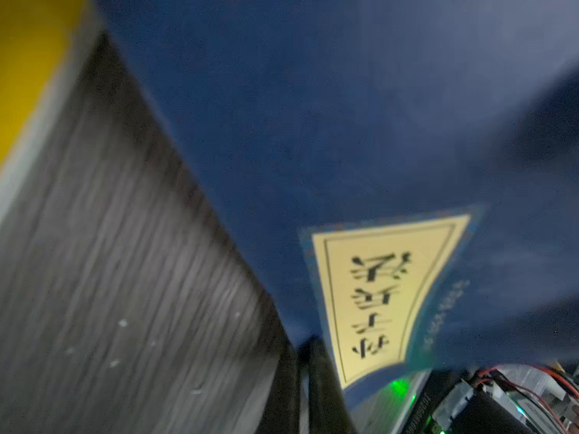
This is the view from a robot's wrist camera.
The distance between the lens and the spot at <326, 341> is 9.2 centimetres.
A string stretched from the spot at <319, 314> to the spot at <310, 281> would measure 1.5 centimetres.
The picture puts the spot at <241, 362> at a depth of 9.0 centimetres.
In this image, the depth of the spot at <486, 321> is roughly 10.5 centimetres.
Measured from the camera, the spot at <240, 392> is 9.4 centimetres away.
